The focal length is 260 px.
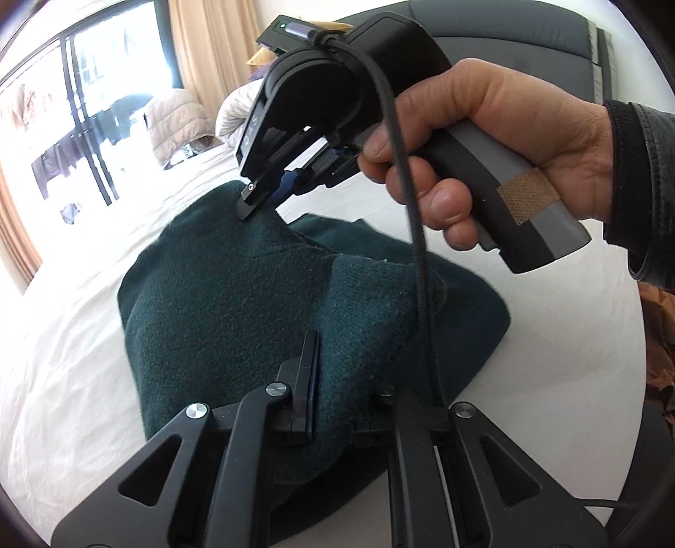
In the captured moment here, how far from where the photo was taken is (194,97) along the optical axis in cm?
166.4

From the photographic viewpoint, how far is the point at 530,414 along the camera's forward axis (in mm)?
134

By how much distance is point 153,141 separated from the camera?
4.956 ft

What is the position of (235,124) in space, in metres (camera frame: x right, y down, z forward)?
(-0.510, -0.796, 1.171)

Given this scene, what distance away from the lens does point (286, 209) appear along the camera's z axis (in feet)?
1.565

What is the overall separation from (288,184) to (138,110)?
3.209 m

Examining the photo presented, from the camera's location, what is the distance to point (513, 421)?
0.135 m

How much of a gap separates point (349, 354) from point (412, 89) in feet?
0.366

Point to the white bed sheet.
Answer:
[63, 379]

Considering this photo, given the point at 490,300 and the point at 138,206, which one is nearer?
the point at 490,300

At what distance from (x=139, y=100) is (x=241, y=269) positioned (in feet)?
10.648

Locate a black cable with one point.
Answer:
(415, 236)

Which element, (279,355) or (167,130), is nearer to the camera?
(279,355)

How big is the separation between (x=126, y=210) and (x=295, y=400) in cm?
119.7

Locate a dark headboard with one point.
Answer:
(527,55)

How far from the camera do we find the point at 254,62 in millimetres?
1054

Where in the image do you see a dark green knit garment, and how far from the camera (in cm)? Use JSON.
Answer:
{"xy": [236, 303], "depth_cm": 13.8}

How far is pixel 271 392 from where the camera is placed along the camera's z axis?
3.00 inches

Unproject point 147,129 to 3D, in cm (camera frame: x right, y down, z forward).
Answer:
(-146.9, -114.8, 146.7)

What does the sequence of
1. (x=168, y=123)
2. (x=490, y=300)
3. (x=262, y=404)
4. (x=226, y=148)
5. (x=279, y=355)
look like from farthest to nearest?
1. (x=168, y=123)
2. (x=226, y=148)
3. (x=490, y=300)
4. (x=279, y=355)
5. (x=262, y=404)

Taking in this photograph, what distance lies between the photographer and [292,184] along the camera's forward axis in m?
0.156
